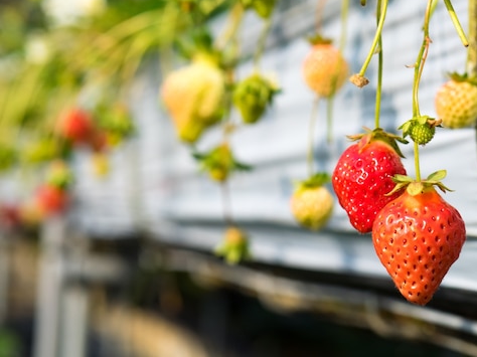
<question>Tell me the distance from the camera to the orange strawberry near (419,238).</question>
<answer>about 41.1 cm</answer>
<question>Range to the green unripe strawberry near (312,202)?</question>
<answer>about 52.0 cm</answer>
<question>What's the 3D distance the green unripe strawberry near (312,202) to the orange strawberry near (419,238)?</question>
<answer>about 11.6 cm</answer>
